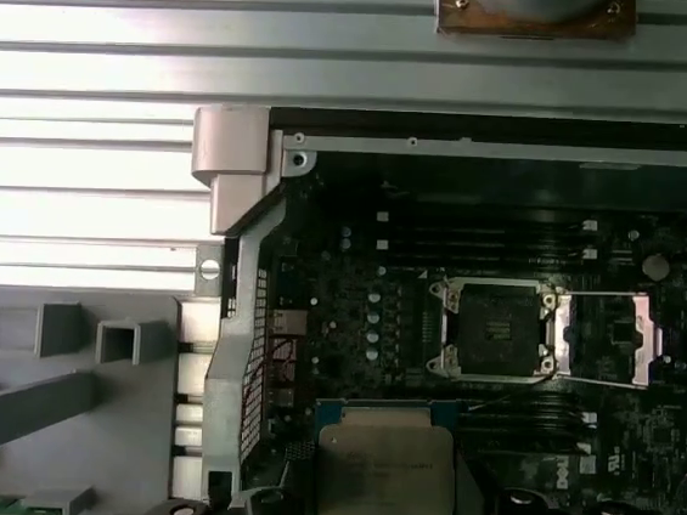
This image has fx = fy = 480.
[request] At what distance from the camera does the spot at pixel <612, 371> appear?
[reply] 33.4 centimetres.
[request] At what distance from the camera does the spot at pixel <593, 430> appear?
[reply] 33.0 centimetres.
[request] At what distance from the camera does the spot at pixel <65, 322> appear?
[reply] 35.2 centimetres.
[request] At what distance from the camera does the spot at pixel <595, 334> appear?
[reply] 33.7 centimetres.
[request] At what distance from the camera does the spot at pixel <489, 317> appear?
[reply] 33.8 centimetres.
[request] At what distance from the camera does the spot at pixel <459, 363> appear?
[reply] 33.6 centimetres.
